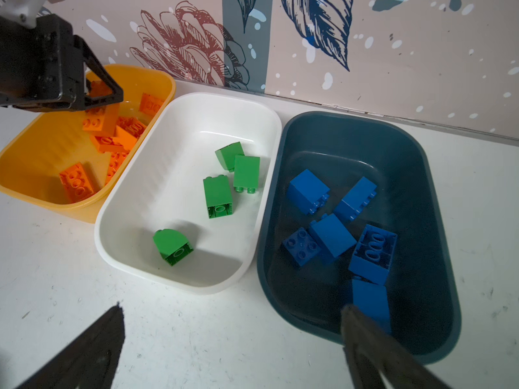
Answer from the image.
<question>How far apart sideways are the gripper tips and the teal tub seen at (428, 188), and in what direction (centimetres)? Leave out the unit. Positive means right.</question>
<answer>+21</answer>
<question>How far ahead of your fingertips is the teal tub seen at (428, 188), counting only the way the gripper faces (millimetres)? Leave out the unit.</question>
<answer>141</answer>
